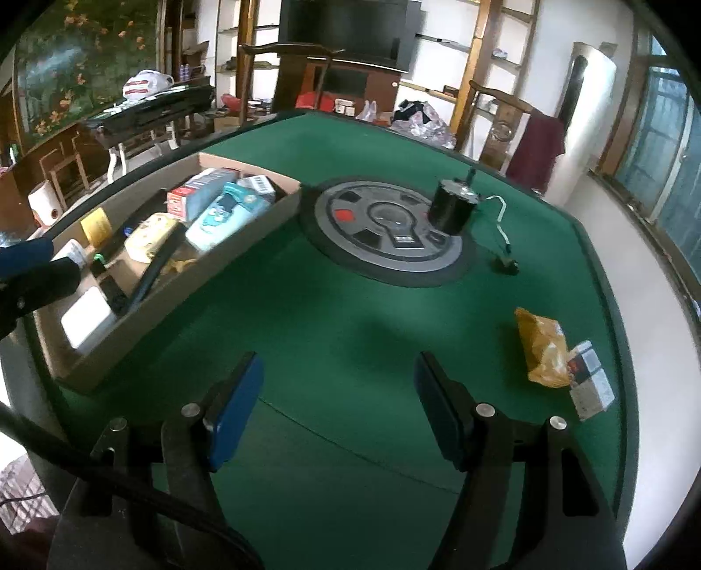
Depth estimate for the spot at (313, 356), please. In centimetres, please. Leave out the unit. 18.6
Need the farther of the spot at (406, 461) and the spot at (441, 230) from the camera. spot at (441, 230)
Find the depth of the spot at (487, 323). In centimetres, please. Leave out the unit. 22.5
